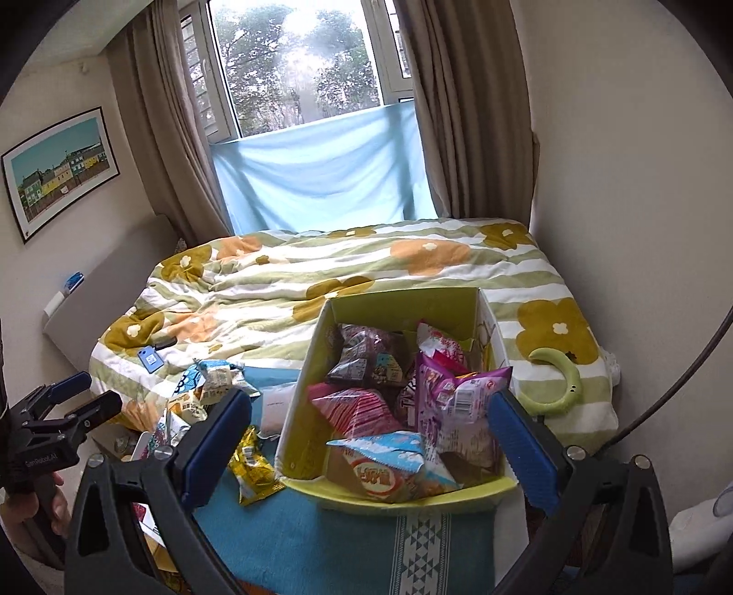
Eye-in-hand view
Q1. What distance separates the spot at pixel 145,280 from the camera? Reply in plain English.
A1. From the lens, the spot at pixel 145,280 is about 1161 millimetres away.

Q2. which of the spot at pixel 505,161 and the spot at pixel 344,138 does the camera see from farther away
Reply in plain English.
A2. From the camera's viewpoint, the farther of the spot at pixel 505,161 and the spot at pixel 344,138 is the spot at pixel 344,138.

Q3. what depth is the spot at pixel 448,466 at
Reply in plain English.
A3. The spot at pixel 448,466 lies at roughly 277 millimetres from the camera.

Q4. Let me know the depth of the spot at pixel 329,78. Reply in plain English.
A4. The image puts the spot at pixel 329,78 at a depth of 1056 millimetres.

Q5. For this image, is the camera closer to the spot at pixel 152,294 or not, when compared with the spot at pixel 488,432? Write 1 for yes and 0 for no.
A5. 0

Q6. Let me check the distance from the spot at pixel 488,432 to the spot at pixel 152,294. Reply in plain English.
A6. A string stretched from the spot at pixel 488,432 to the spot at pixel 152,294 would measure 1336 millimetres.

